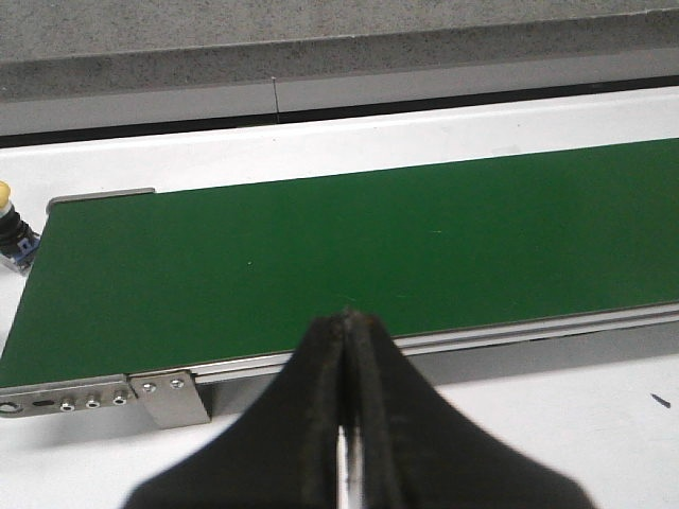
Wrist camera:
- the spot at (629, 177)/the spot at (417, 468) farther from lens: spot at (629, 177)
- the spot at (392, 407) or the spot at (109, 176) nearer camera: spot at (392, 407)
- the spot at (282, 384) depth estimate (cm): 8.6
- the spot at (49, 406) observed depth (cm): 29.5
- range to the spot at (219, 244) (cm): 35.9
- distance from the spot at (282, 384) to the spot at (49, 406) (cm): 27.0
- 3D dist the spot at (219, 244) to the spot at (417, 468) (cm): 31.0
